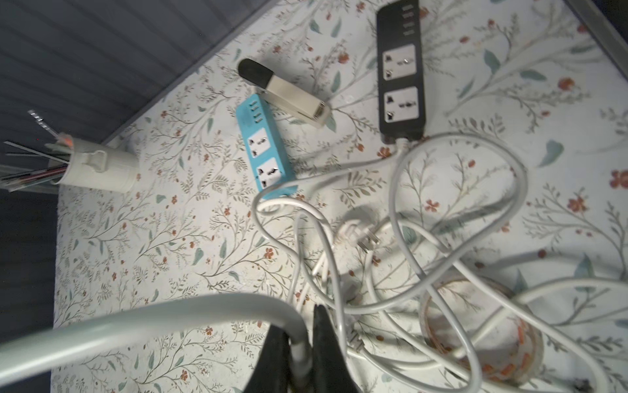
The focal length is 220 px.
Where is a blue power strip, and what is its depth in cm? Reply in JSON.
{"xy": [269, 161], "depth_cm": 31.7}
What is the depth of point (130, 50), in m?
0.439
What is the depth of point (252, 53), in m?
0.403
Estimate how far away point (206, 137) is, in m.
0.424
